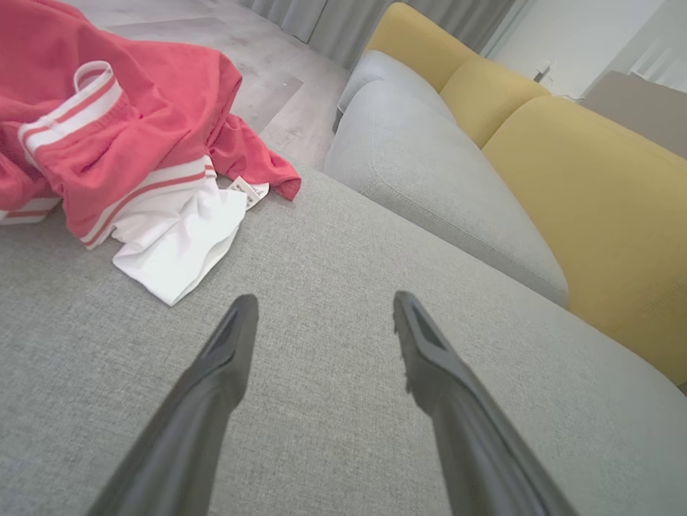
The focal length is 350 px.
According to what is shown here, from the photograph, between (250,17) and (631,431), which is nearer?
(631,431)

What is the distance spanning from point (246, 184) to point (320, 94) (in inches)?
87.10

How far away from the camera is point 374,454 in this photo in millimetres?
189

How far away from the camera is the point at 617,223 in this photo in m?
0.833

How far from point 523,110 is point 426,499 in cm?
167.6

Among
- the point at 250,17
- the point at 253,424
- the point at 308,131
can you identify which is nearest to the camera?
the point at 253,424

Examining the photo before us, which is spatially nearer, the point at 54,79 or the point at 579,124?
the point at 54,79

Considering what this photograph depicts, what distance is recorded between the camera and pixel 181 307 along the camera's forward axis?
0.629 ft

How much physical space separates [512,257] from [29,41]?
76.0cm

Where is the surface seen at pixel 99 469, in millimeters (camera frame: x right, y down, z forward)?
(-97, 84, 127)

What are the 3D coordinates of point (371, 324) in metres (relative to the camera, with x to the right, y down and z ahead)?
(0.021, 0.049, 0.259)

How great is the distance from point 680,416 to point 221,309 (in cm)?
63.0

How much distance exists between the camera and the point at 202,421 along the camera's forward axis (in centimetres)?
6.4

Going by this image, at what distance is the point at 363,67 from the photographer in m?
1.899

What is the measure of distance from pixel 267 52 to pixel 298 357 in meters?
2.610

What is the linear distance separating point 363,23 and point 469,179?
307.7 centimetres

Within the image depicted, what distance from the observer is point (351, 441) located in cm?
18.8

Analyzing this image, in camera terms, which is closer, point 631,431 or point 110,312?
point 110,312

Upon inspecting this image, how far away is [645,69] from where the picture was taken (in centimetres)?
158.4

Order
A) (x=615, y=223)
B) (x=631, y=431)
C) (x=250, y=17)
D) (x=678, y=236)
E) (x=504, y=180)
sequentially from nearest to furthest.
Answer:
1. (x=631, y=431)
2. (x=678, y=236)
3. (x=615, y=223)
4. (x=504, y=180)
5. (x=250, y=17)

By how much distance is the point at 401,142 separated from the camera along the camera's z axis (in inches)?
32.55

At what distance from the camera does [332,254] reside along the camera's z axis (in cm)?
29.9

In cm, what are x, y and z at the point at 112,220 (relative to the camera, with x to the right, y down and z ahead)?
(-13.5, -2.2, 19.6)
